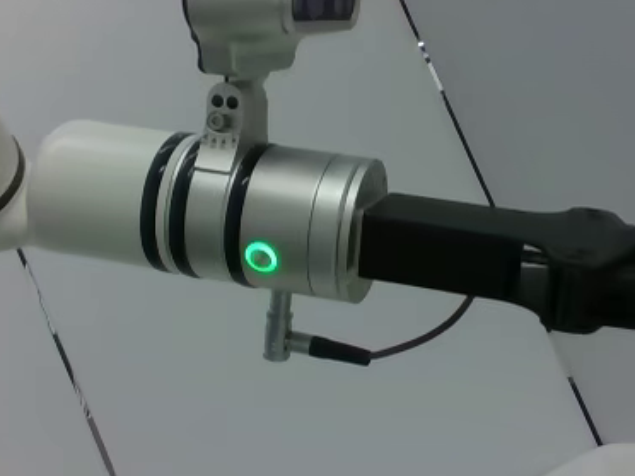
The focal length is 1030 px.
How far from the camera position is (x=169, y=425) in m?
0.85

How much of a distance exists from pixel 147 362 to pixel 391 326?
0.692 feet

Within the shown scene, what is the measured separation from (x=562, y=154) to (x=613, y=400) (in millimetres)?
227

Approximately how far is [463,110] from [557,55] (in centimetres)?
15.1

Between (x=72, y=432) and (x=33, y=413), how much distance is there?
0.03 meters

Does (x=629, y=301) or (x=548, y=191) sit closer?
(x=629, y=301)

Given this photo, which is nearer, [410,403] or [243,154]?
[243,154]

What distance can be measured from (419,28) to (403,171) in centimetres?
13.9

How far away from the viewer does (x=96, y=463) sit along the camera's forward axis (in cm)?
82.8

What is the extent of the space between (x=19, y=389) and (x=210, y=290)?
16.8cm

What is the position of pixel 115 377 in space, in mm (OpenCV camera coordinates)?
(-163, 113, 842)

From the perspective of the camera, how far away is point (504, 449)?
2.977ft

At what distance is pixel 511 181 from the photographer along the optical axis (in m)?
0.91

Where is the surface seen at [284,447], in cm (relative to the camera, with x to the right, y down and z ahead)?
(-2.7, 17.4, 86.4)

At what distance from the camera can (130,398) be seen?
33.16 inches

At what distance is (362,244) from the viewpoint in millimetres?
392

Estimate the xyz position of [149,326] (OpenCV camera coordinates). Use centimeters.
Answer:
(-13.8, 7.3, 85.4)

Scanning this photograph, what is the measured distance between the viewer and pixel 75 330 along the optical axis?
84.0cm

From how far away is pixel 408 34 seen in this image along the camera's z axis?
3.119 ft

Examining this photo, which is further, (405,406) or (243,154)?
(405,406)

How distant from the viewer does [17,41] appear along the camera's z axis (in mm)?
866
